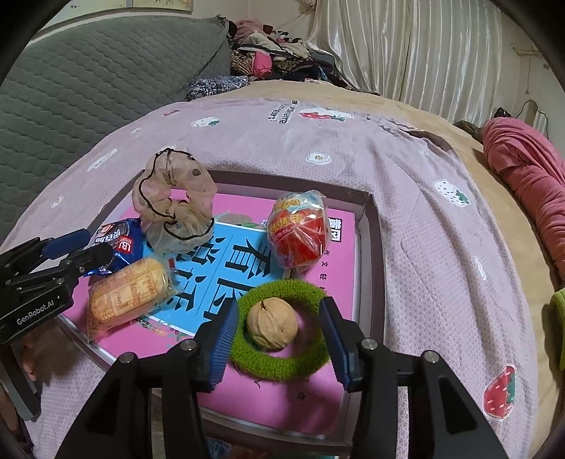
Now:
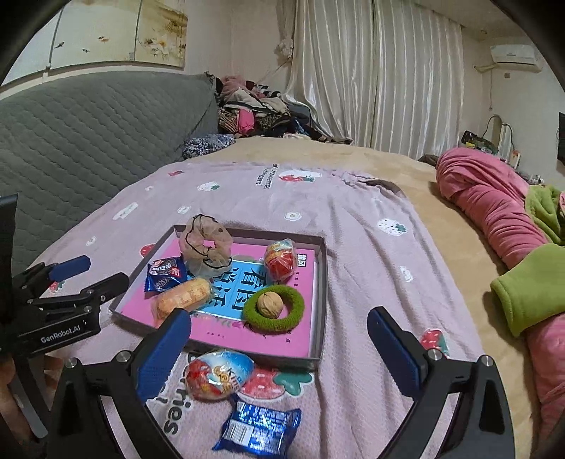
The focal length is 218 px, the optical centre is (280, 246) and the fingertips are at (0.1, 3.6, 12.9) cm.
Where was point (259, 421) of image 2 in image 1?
out of view
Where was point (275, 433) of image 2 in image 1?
out of view
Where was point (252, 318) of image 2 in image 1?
[236, 346]
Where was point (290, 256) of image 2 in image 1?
[319, 225]
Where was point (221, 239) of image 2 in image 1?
[197, 187]
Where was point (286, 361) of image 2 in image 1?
[292, 445]
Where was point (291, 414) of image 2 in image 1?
out of view
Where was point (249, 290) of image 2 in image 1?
[237, 281]
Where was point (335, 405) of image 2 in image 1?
out of view
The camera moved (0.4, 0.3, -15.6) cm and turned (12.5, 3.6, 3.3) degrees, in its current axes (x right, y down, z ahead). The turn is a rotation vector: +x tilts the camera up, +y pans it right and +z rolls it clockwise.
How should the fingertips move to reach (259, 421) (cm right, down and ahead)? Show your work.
In image 1: out of view, so can't triangulate
Estimated depth ≈ 15.1 cm
Right of the camera ≈ -1.9 cm
Down from the camera ≈ 16.1 cm
Offset = (right, down, depth) - fingertips = (-1.9, 16.1, 15.1) - (0.1, 3.6, 12.9) = (-2.0, 12.5, 2.2) cm
Would closing now pinch that exact spot? no
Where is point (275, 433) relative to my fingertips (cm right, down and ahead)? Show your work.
In image 1: out of view, so can't triangulate
Estimated depth ≈ 14.1 cm
Right of the camera ≈ -0.4 cm
Down from the camera ≈ 16.8 cm
Offset = (right, down, depth) - fingertips = (-0.4, 16.8, 14.1) - (0.1, 3.6, 12.9) = (-0.5, 13.2, 1.2) cm
Would closing now pinch that exact spot? no
